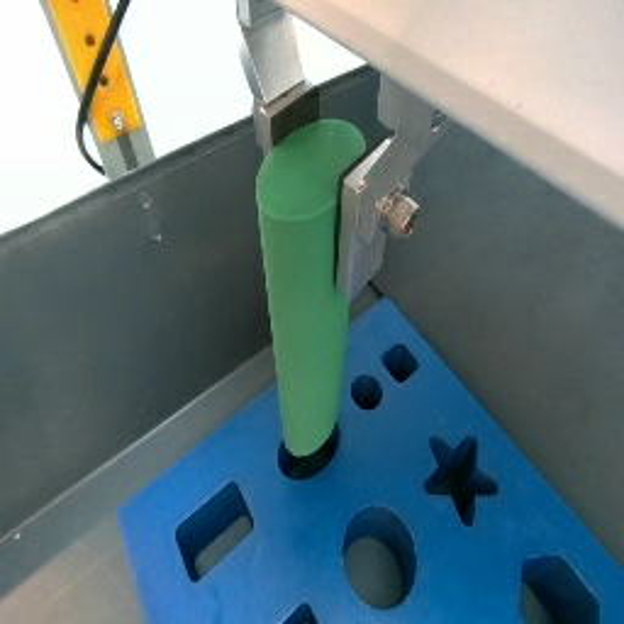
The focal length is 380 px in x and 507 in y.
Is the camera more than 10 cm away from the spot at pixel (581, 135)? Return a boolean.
False
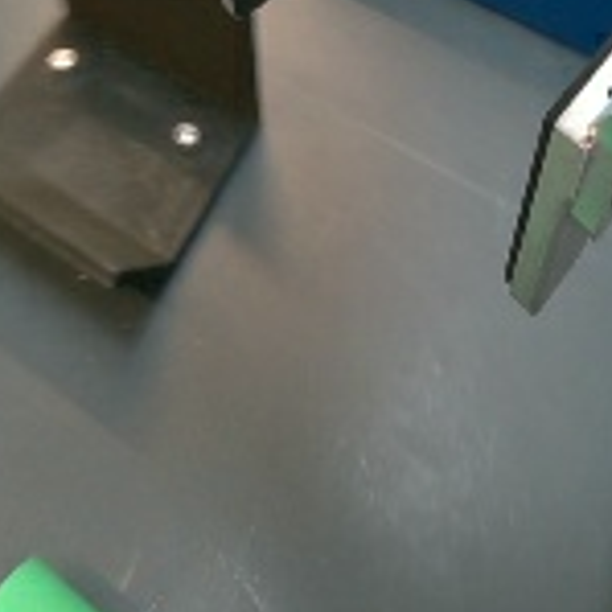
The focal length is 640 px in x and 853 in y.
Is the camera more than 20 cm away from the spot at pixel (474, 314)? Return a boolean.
True
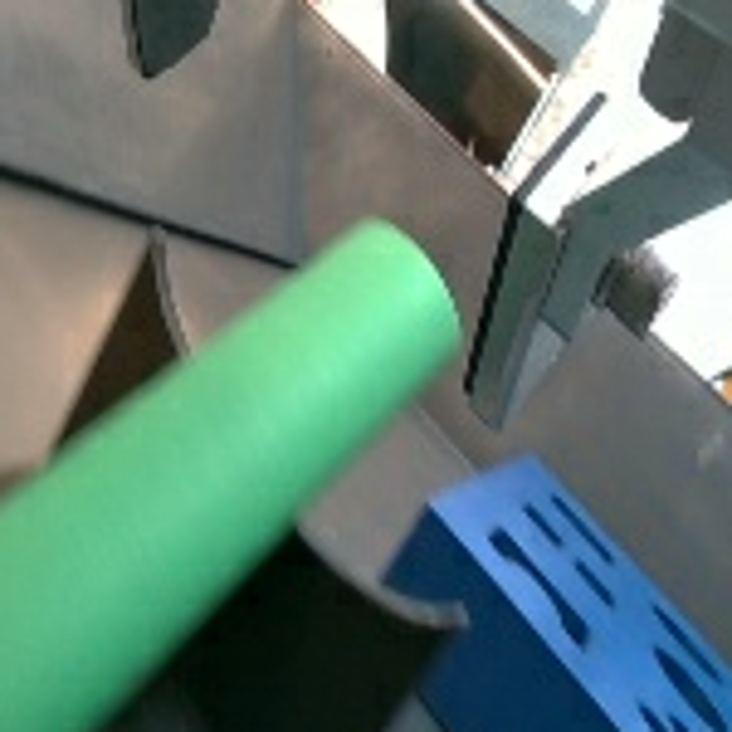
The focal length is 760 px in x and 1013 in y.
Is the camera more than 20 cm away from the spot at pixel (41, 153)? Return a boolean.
True
